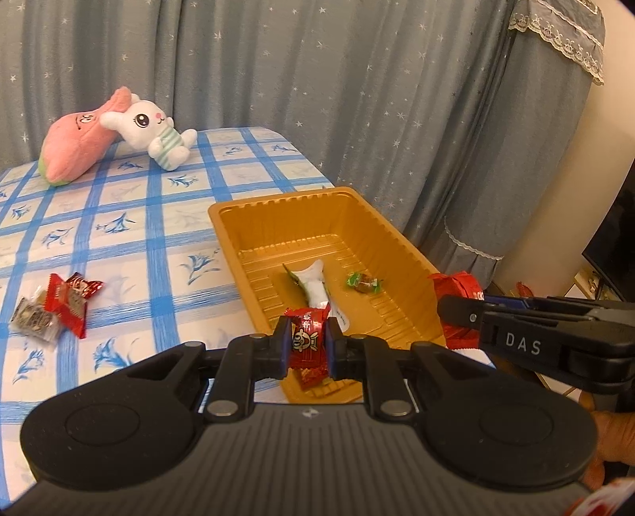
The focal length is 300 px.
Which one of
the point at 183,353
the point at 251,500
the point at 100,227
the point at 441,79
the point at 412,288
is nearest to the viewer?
the point at 251,500

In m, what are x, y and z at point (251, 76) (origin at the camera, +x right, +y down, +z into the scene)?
(-0.165, -0.498, 0.728)

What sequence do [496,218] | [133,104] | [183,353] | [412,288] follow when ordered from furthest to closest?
1. [496,218]
2. [133,104]
3. [412,288]
4. [183,353]

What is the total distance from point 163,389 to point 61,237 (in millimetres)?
444

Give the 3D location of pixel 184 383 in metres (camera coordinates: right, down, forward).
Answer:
(-0.035, 0.037, 0.072)

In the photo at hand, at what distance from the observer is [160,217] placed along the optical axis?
0.414 m

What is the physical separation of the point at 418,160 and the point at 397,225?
31.6 centimetres

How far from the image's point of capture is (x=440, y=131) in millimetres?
1022

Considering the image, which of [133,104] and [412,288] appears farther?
[133,104]

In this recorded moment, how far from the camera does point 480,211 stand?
43.64 inches

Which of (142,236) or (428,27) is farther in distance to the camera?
(428,27)

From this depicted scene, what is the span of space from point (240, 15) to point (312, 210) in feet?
2.025

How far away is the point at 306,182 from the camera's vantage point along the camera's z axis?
558mm

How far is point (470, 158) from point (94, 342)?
138.5cm

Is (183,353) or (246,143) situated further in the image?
(246,143)

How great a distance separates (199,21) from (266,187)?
498 mm

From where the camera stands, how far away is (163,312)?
0.298 meters

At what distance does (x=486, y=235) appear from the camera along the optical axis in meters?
1.154

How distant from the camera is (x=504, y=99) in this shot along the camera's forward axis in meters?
0.861

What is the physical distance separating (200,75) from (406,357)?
2.599 feet

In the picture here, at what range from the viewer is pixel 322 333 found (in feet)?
0.461

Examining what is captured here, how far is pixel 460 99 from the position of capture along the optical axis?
1.043 metres

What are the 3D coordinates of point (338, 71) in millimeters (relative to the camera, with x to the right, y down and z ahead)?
(87, -545, 776)
